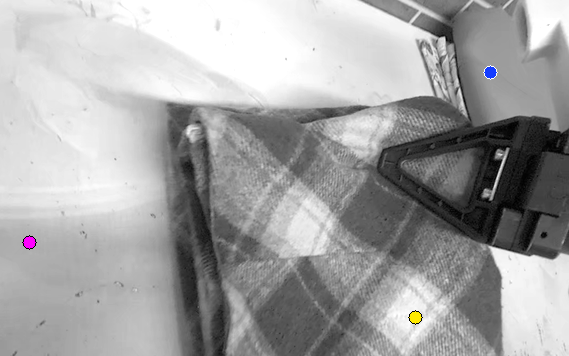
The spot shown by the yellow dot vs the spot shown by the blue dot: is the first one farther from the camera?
No

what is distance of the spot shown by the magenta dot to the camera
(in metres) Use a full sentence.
From the lens, the spot shown by the magenta dot is about 0.186 meters away.

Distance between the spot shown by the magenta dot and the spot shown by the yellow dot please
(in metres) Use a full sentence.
The spot shown by the magenta dot and the spot shown by the yellow dot sit about 0.220 meters from each other.

